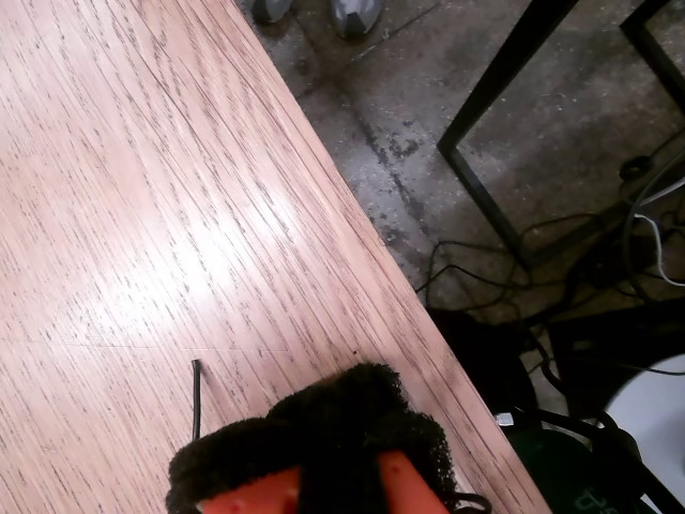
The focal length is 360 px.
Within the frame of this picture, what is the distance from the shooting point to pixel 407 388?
0.320 ft

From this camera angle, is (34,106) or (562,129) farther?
(562,129)

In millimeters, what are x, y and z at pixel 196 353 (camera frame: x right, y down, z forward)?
(-32, 27, 99)

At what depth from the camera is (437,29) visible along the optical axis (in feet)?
1.422

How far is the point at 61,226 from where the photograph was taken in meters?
0.102

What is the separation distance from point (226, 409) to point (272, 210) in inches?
2.18

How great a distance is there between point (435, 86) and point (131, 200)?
434 mm

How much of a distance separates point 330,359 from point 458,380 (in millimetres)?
35

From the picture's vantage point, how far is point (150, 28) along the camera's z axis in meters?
0.102

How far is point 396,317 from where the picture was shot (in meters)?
0.098

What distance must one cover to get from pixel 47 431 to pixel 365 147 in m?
0.417

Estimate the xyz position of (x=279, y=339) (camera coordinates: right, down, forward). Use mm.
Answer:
(-9, 23, 98)

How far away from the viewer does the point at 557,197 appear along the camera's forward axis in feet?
1.411

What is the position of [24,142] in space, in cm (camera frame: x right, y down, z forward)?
(-8.2, -3.2, 10.4)

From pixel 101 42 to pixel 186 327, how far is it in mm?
84

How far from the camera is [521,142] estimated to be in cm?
43.1

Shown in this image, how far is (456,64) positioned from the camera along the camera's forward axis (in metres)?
0.434

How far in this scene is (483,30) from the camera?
428 mm

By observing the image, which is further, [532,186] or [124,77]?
[532,186]

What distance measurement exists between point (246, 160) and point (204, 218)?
20 millimetres

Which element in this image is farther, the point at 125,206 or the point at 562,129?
the point at 562,129
